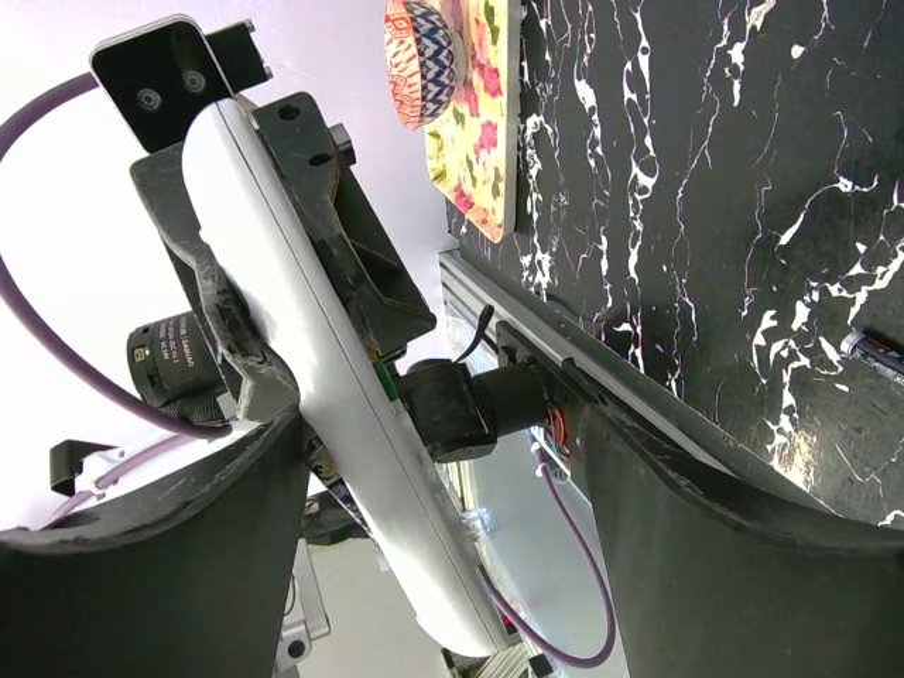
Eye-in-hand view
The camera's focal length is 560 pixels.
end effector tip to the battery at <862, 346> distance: 179 millimetres
